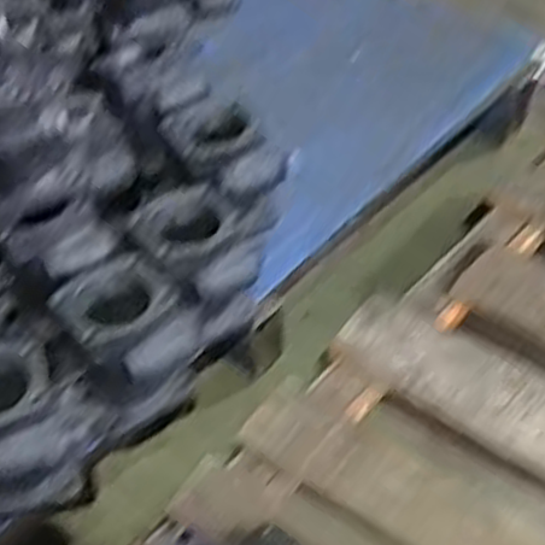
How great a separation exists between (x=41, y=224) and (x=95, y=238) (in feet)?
0.18

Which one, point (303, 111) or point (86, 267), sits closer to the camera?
point (86, 267)

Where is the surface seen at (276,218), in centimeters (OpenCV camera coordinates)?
(0.4, -6.3, 110.1)

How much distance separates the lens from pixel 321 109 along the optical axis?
1.29 m

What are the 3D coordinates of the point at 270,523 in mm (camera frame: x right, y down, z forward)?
(-1, 234, 836)

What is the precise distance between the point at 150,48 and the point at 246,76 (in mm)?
214

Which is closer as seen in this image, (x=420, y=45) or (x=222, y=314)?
(x=222, y=314)

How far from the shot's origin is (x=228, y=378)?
1125mm

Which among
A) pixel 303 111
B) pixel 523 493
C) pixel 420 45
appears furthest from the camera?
pixel 420 45

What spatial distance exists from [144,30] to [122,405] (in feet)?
1.62

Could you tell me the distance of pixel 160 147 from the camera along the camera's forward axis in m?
1.11

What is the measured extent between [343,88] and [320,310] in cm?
34.1

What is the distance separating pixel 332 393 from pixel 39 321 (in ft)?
1.06

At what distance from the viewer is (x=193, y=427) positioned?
1070 mm

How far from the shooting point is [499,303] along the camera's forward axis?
104.7 centimetres

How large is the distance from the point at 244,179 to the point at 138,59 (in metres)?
0.22

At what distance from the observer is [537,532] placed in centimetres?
83.4

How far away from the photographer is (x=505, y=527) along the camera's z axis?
0.83 m

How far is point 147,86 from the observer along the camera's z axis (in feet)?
3.55

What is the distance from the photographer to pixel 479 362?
3.226ft

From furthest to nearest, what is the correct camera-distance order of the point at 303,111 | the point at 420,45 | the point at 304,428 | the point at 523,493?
the point at 420,45, the point at 303,111, the point at 523,493, the point at 304,428

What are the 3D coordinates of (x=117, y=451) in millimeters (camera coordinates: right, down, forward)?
(-180, 208, 1035)
